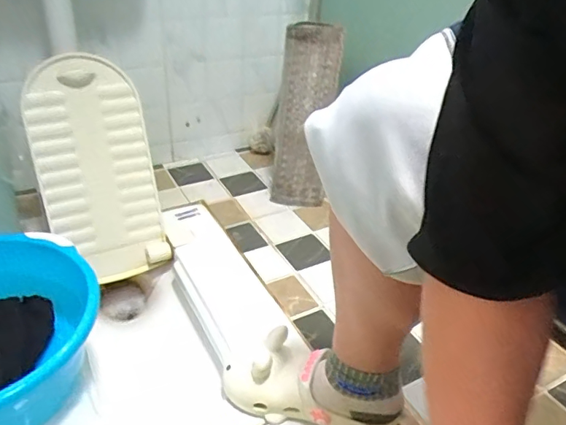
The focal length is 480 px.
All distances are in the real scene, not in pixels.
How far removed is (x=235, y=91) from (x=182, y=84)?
0.190 m

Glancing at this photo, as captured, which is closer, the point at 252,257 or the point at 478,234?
the point at 478,234

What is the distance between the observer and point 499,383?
0.292 meters

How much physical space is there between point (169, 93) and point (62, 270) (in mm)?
573

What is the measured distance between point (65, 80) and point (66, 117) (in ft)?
0.242

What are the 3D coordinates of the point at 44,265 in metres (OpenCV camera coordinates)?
(-0.387, 0.086, 0.778)

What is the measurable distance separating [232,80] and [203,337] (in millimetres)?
735

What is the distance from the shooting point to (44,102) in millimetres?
923

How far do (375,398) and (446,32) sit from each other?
1.437 feet

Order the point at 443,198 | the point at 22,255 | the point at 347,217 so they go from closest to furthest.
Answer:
the point at 443,198 → the point at 347,217 → the point at 22,255

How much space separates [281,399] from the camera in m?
0.657

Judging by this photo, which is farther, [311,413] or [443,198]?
[311,413]

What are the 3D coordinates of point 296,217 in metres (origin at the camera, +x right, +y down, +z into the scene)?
(0.031, 0.012, 1.092)

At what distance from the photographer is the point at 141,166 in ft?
3.246

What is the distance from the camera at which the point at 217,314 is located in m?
0.912

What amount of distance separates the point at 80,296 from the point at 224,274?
0.884 ft

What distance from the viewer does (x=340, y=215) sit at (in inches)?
17.66

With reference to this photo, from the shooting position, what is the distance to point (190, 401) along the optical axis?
0.917 meters

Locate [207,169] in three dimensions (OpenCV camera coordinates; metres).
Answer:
(-0.203, -0.117, 1.293)

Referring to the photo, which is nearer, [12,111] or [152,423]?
[152,423]

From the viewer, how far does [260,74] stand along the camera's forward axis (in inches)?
54.38

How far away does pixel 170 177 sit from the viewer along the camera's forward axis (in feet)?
4.049

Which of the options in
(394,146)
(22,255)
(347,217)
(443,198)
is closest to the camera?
(443,198)
